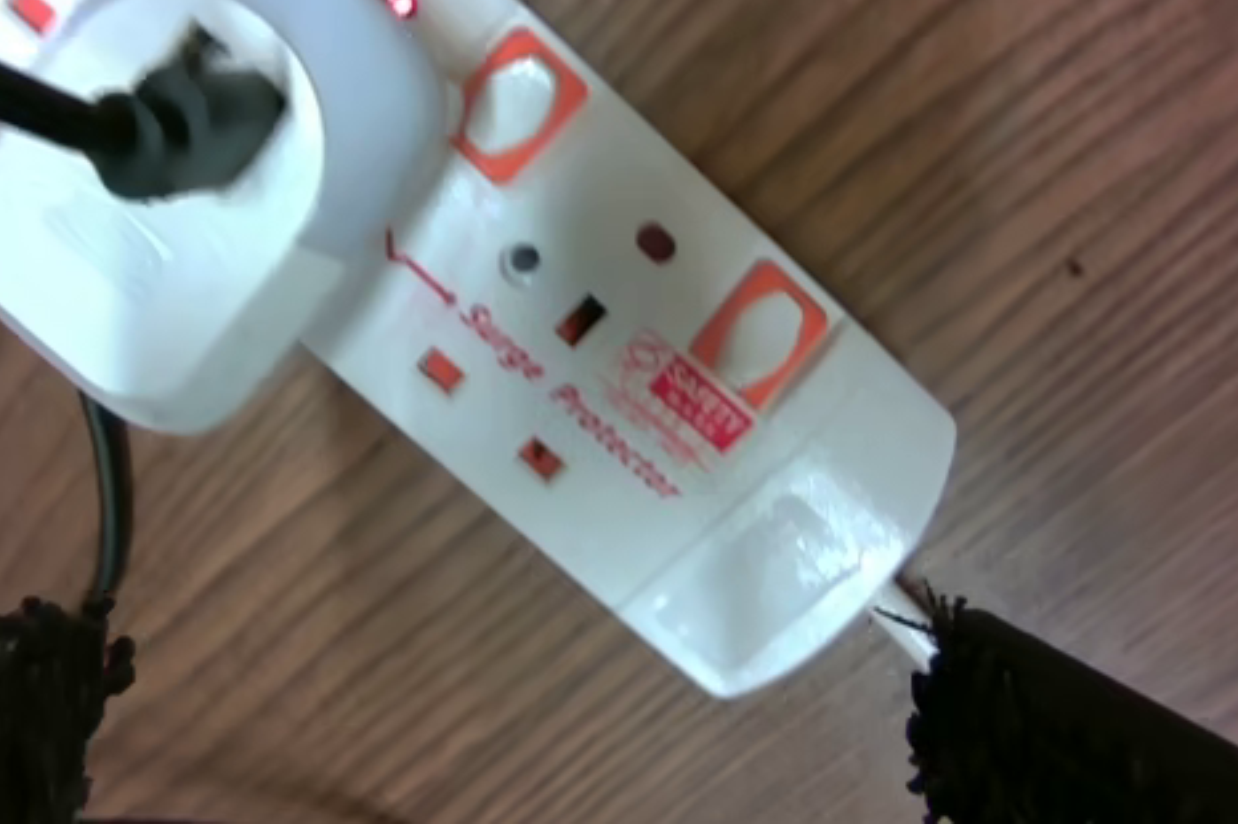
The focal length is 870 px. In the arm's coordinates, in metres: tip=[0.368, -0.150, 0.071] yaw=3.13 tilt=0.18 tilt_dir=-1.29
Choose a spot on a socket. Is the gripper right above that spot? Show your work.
Socket: pixel (607, 373)
Where the gripper would land: (539, 471)
Error right in the image ≈ 0.011 m
Error up in the image ≈ 0.018 m
Image right, in the arm's axes = (cos(yaw), sin(yaw)) = (cos(3.13), sin(3.13)) = (-1.000, 0.012)
Image up, in the arm's axes = (-sin(yaw), cos(yaw)) = (-0.012, -1.000)
Move = error right × image right + error up × image up = 0.011 × (-1.000, 0.012) + 0.018 × (-0.012, -1.000) = (-0.011, -0.018) m
New position = tip + move = (0.368, -0.150) + (-0.011, -0.018) = (0.357, -0.168) m
Length of the move = √((-0.011)² + (-0.018)²) = 0.021 m
Lined up (within 0.02 m)? 0.021 ≥ 0.02, so no
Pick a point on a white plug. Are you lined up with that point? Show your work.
White plug: pixel (152, 288)
Where the gripper would land: (539, 471)
Error right in the image ≈ -0.047 m
Error up in the image ≈ 0.036 m
Image right, in the arm's axes = (cos(yaw), sin(yaw)) = (cos(3.13), sin(3.13)) = (-1.000, 0.012)
Image up, in the arm's axes = (-sin(yaw), cos(yaw)) = (-0.012, -1.000)
Move = error right × image right + error up × image up = -0.047 × (-1.000, 0.012) + 0.036 × (-0.012, -1.000) = (0.047, -0.037) m
New position = tip + move = (0.368, -0.150) + (0.047, -0.037) = (0.415, -0.187) m
Length of the move = √(0.047² + (-0.037)²) = 0.060 m
Lined up (within 0.02 m)? 0.060 ≥ 0.02, so no
